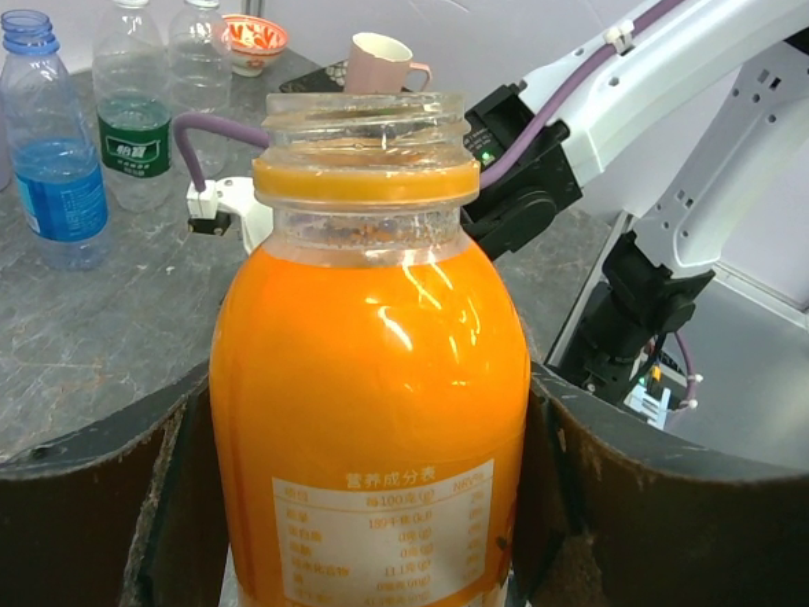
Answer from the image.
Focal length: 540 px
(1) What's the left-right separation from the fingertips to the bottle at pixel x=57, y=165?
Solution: Around 0.242 m left.
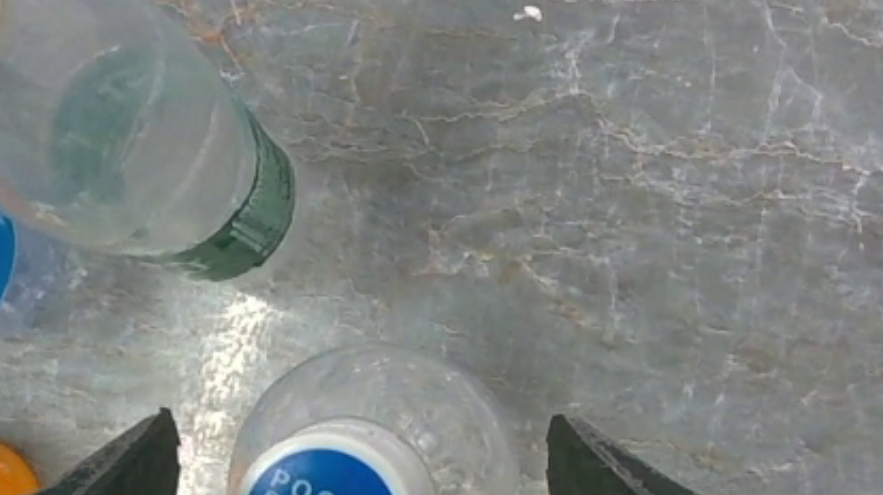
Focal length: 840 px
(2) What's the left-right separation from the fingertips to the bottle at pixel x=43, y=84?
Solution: Around 0.060 m left.
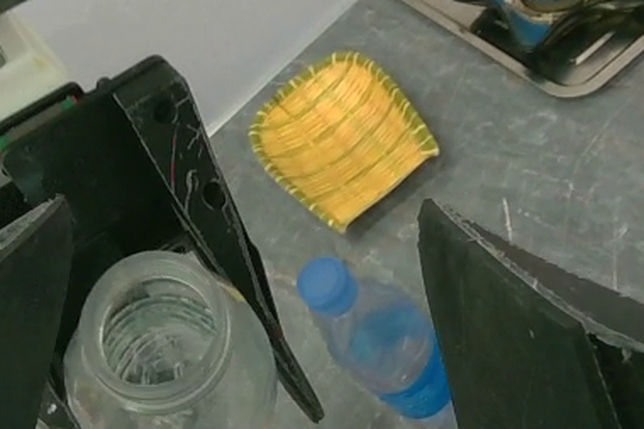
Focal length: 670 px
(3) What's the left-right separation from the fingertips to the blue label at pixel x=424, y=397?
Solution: Around 0.121 m right.
